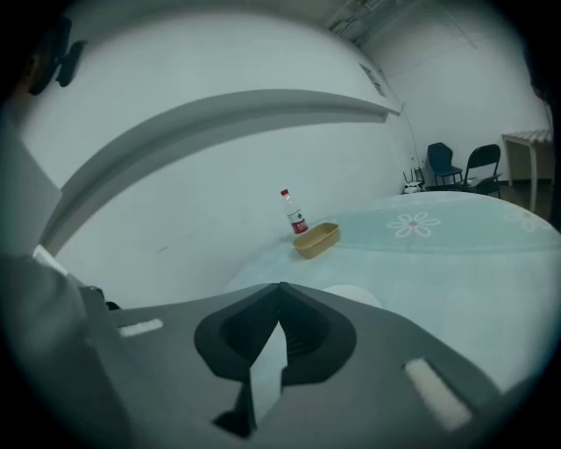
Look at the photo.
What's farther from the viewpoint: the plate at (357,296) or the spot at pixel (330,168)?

the spot at pixel (330,168)

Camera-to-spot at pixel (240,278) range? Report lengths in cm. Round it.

around 49 cm

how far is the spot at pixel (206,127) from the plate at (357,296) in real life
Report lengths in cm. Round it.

around 90 cm

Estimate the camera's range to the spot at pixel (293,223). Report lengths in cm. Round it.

around 56 cm

